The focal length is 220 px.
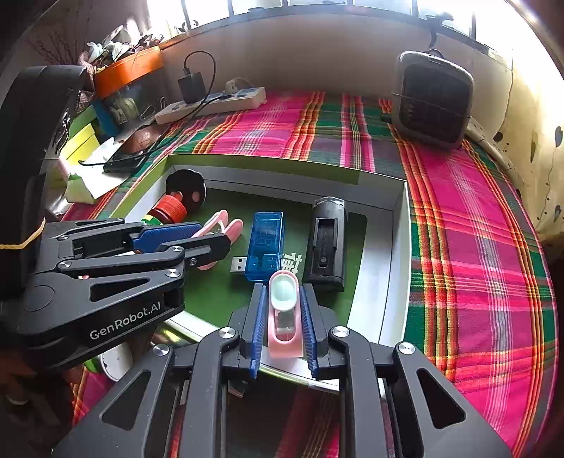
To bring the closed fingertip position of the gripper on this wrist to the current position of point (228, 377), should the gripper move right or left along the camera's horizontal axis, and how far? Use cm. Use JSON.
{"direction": "left", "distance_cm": 1.9}

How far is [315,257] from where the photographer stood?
0.130 m

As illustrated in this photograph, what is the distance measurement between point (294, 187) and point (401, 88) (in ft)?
0.705

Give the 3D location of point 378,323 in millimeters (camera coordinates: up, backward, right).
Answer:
(-55, -119, 61)

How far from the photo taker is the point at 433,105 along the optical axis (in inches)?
7.54

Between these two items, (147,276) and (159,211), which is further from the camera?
(159,211)

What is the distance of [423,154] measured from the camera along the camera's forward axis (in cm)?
22.4

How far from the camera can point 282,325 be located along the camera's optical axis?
105 mm

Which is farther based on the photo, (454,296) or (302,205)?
(302,205)

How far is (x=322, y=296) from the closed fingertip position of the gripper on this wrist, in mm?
27

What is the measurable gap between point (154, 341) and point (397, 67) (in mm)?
392

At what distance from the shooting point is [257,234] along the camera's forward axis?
6.00 inches

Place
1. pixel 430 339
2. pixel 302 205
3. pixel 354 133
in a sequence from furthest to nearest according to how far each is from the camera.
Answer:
pixel 354 133 > pixel 302 205 > pixel 430 339

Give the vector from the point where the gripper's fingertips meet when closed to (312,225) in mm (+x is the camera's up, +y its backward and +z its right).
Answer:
(44, -16, 21)

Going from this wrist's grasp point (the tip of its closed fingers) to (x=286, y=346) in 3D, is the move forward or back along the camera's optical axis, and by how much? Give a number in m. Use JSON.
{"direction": "back", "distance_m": 0.030}

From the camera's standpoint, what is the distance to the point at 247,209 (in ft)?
0.617

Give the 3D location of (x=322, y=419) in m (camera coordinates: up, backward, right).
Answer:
(-0.104, -0.090, 0.024)

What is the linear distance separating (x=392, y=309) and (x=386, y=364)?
0.059m

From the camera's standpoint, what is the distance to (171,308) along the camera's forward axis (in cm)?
8.2

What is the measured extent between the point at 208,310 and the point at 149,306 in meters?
0.071

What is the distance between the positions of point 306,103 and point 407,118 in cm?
19.4

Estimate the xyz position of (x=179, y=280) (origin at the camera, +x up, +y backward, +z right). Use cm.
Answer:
(-1.8, -8.3, -4.2)

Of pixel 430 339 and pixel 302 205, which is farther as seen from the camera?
pixel 302 205

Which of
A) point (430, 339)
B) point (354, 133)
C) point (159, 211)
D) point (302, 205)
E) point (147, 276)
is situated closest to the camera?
point (147, 276)

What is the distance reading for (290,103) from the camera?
35.1 centimetres

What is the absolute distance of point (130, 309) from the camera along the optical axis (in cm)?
6.2

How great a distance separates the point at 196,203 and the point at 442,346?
0.230 m
